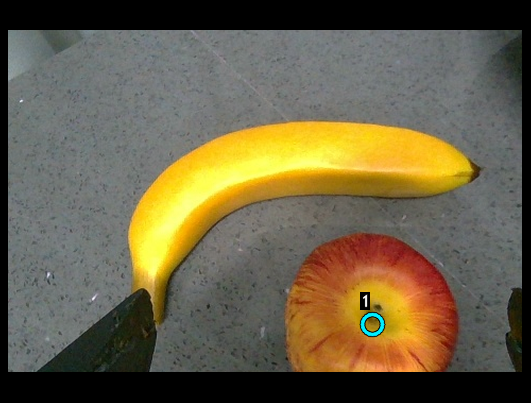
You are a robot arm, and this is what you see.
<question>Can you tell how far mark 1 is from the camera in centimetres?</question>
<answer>Roughly 14.9cm.</answer>
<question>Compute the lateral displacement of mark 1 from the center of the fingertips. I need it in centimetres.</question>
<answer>Right 2.2cm.</answer>
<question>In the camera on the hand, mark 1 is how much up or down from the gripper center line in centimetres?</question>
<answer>Down 4.1cm.</answer>
